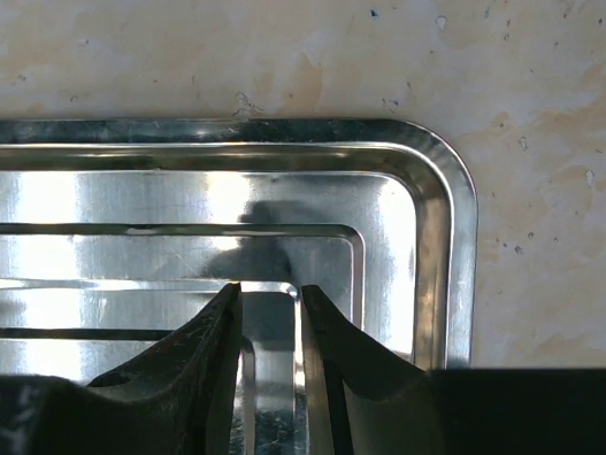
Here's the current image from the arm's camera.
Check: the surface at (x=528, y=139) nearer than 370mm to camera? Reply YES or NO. YES
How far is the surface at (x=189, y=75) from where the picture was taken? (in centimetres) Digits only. 17.5
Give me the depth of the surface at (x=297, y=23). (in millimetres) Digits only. 174
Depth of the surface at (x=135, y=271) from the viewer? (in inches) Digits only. 7.1
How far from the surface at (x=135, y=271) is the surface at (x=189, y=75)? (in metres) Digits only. 0.081
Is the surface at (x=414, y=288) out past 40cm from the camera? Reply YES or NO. NO
